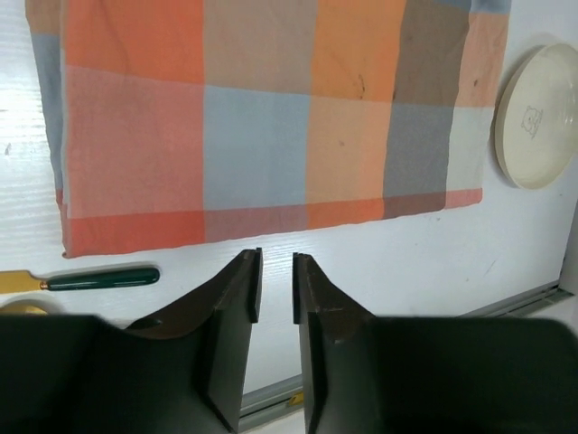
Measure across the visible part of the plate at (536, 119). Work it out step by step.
Actual size ≈ 18.9 cm
Edges: (536, 52), (536, 188)
Apparent size = 188 − 52 = 136 px
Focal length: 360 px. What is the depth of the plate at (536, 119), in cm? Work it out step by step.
Distance from the camera = focal length × actual size ÷ apparent size = 360 × 18.9 ÷ 136 = 50.0 cm
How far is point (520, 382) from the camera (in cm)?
3.1
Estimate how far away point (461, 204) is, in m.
0.469
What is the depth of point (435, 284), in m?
0.496
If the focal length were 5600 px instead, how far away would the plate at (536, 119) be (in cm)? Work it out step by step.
Distance from the camera = focal length × actual size ÷ apparent size = 5600 × 18.9 ÷ 136 = 778.2 cm
